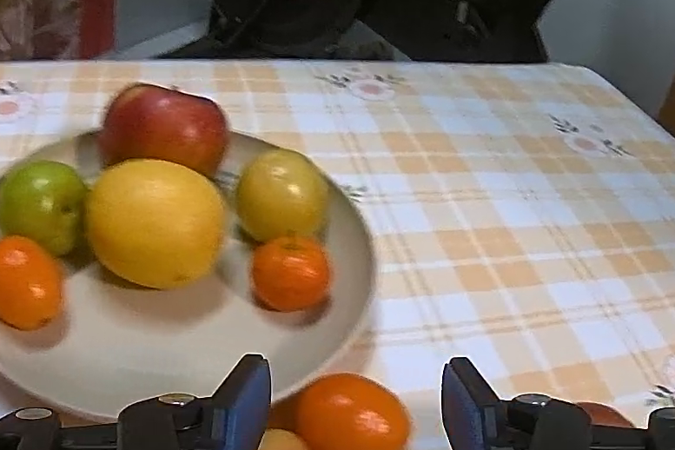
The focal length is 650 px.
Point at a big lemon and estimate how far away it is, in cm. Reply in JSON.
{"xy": [155, 222], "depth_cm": 25.9}
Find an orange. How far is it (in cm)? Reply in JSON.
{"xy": [354, 420], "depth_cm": 22.6}
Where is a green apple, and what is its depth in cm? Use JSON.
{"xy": [41, 208], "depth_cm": 26.4}
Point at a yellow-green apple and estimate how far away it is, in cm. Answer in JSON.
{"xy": [281, 195], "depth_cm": 30.5}
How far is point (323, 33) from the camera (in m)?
1.394
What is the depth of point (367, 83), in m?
0.499
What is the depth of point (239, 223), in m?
0.332
